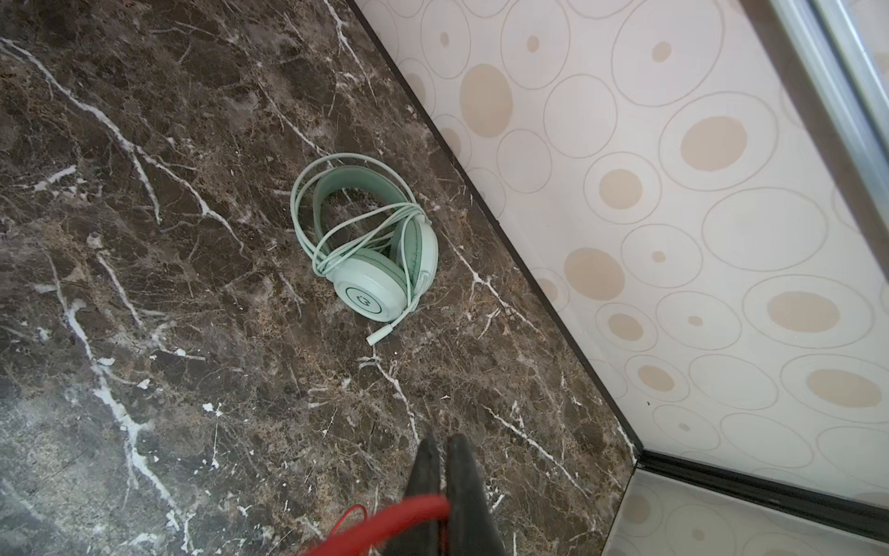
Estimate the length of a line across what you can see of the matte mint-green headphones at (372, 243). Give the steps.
True size ≈ 25.0 cm
Edges: (311, 163), (418, 304)
Size in pixels = √((418 − 311)² + (304 − 163)²) = 177 px
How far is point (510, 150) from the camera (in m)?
0.53
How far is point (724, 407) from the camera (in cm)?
51.4
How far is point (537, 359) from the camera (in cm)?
57.6
